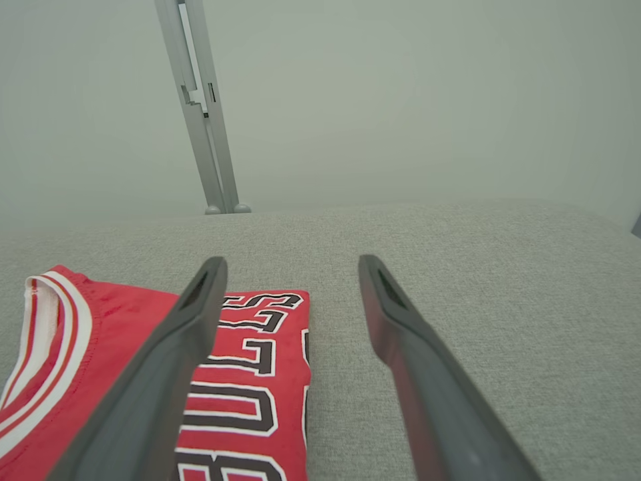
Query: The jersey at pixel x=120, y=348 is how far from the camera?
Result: 204 mm
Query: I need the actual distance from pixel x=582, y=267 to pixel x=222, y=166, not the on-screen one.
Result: 628 mm
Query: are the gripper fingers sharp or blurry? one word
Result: Blurry
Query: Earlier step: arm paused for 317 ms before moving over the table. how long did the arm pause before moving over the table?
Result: The arm paused for 317 ms.
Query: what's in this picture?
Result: A gripper's two dark fingers reach over a grey textured surface with a folded red jersey on the left and a metal post against a pale wall behind.
